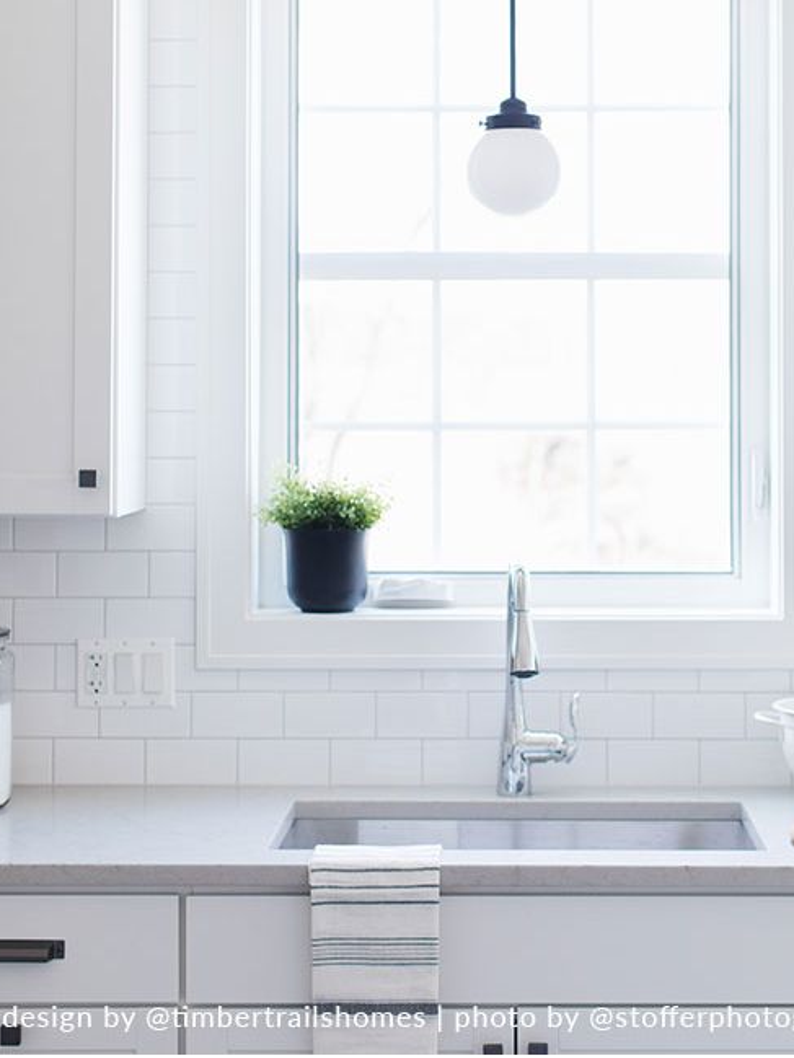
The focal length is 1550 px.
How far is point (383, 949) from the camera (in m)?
2.33
